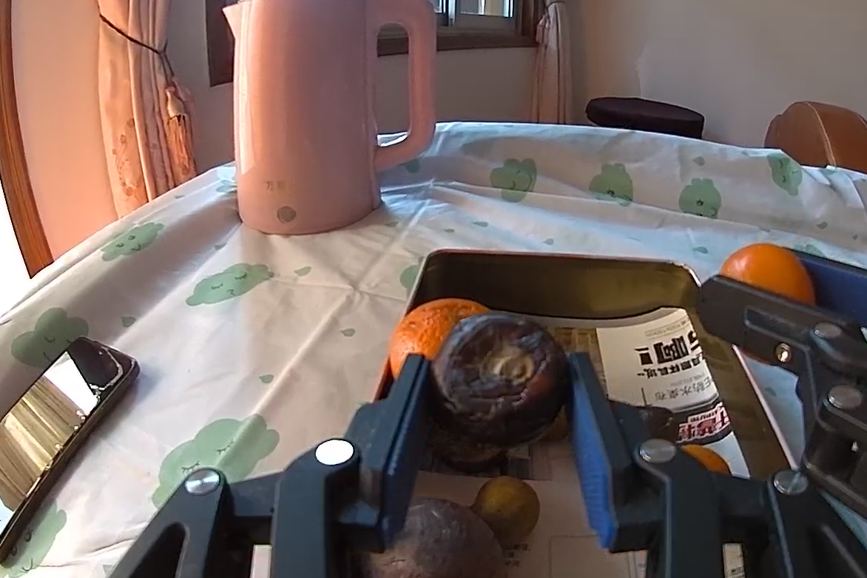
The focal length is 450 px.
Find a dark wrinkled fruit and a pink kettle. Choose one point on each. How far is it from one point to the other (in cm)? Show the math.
Dark wrinkled fruit: pixel (499, 368), depth ~ 10.8 cm
Pink kettle: pixel (310, 158), depth ~ 34.8 cm
Difference in the image plane ~ 18.8 cm
Depth difference = 34.8 - 10.8 = 24.0 cm
Total distance = sqrt(difference in the image plane**2 + depth difference**2) = sqrt(18.8**2 + 24.0**2) = 30.5 cm
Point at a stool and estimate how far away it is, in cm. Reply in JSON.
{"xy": [606, 111], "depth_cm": 205.4}
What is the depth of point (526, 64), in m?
2.24
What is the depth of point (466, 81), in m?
1.81
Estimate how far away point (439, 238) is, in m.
0.36
